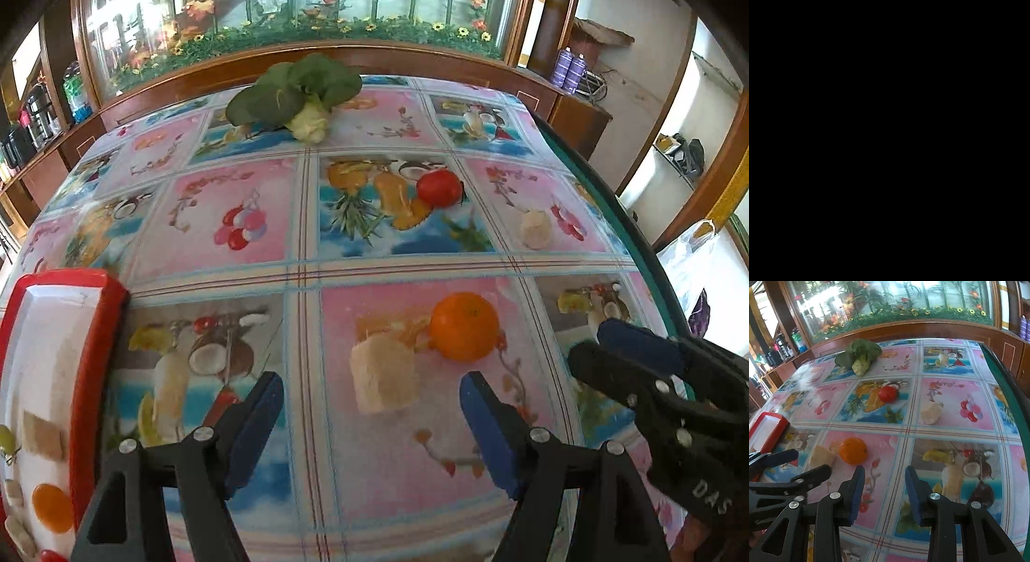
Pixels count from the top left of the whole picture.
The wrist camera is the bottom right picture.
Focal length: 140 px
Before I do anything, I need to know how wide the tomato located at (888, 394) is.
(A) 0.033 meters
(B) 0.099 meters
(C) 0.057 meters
A
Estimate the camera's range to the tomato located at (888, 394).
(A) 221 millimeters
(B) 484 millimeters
A
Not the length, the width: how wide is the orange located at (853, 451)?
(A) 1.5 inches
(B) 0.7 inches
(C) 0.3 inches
A
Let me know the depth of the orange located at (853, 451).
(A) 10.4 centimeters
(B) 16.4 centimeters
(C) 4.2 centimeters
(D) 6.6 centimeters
B
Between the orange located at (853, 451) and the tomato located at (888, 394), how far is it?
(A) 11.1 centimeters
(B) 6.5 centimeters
A
